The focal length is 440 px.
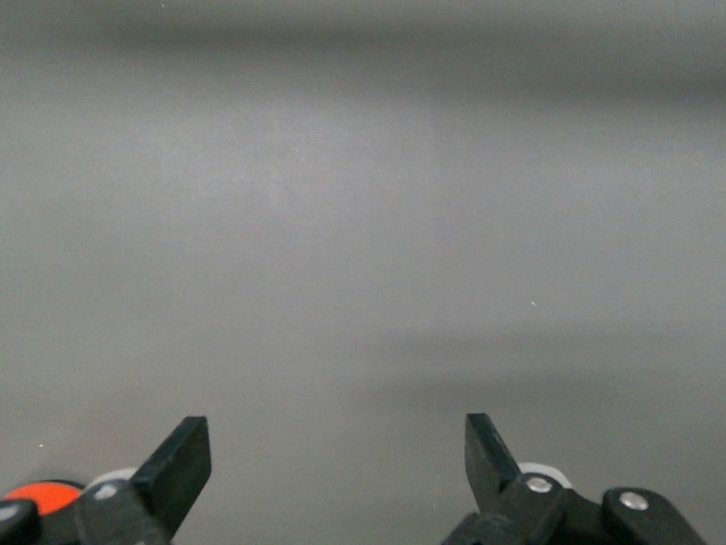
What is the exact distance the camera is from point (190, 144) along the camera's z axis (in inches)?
23.02

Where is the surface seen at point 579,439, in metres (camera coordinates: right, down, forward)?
(0.306, 0.234, 0.627)

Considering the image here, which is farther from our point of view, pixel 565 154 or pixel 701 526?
pixel 701 526

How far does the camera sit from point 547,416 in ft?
2.045

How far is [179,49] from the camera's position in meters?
0.571

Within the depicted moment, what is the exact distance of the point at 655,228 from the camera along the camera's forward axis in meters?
0.596

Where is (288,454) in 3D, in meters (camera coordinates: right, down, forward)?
(-0.112, 0.255, 0.631)

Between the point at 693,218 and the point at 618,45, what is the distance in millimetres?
252

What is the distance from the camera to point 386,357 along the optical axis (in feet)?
2.017

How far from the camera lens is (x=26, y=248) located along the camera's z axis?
0.599 meters

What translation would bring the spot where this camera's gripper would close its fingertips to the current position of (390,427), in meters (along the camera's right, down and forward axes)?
(0.045, 0.151, 0.461)

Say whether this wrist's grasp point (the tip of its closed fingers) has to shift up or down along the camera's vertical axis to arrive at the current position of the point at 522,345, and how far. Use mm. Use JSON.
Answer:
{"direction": "down", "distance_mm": 33}

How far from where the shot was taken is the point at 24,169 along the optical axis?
58.8cm

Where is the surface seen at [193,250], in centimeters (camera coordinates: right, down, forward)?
(-23.7, -3.7, 60.0)

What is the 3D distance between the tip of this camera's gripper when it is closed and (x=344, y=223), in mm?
453

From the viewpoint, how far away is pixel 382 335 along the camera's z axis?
61.2 centimetres

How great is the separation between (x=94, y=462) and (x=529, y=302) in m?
0.662

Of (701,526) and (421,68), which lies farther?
(701,526)

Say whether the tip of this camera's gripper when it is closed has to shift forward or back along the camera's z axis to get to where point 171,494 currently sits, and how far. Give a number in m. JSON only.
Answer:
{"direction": "back", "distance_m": 0.040}

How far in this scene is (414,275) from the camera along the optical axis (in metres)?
0.603

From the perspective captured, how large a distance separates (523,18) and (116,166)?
573mm

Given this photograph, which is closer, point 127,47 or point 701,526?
point 127,47

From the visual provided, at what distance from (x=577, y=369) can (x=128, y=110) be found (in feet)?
2.325

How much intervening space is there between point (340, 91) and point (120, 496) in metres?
0.558

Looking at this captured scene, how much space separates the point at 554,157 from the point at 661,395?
1.220ft
